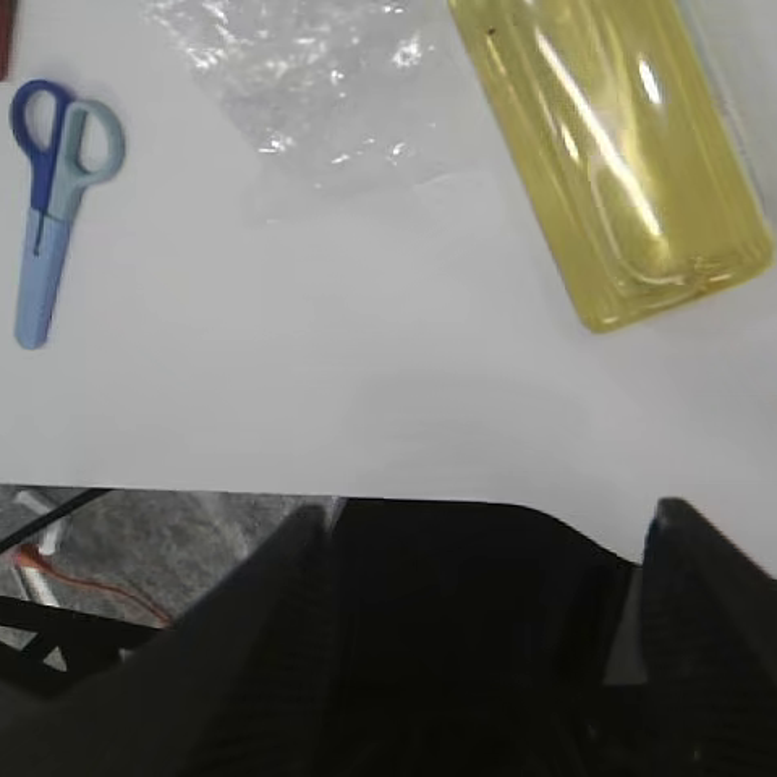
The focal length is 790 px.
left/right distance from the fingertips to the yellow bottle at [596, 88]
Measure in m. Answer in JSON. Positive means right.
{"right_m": 0.034}
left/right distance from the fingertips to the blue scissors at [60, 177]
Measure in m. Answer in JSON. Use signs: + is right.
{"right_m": -0.175}
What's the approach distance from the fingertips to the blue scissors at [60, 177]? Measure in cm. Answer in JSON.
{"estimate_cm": 24.8}
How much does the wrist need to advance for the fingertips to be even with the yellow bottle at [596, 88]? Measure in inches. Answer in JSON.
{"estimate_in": 5.1}
